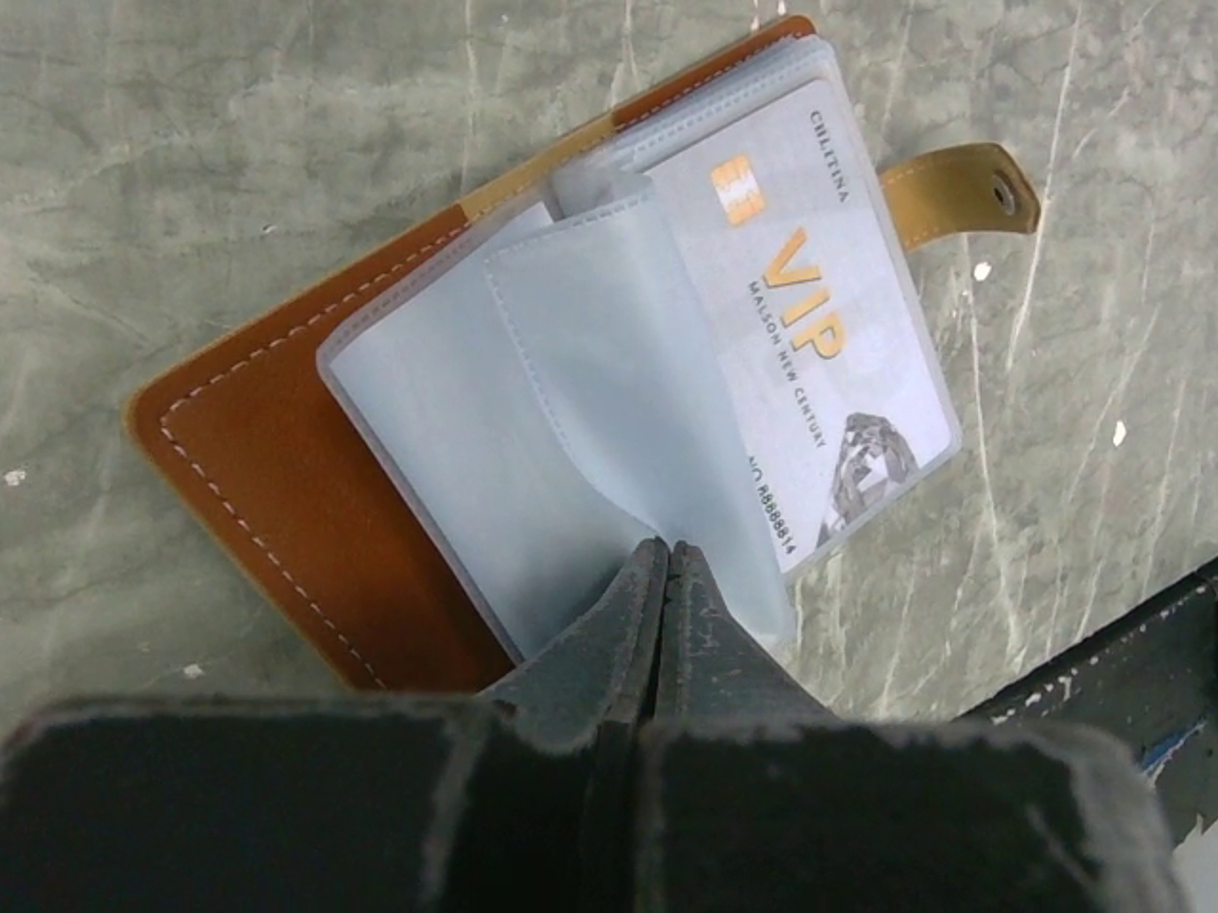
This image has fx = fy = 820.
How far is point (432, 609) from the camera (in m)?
0.139
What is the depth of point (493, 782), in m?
0.039
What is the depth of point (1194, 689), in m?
0.369
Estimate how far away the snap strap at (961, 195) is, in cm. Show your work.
Actual span ≈ 2.0 cm
Opposite edges: (955, 147), (966, 232)
Span in the image = √((966 - 955)² + (232 - 147)²) = 86 px
Distance from the camera = focal length × actual span / span in the image = 820 × 2.0 / 86 = 19.1 cm
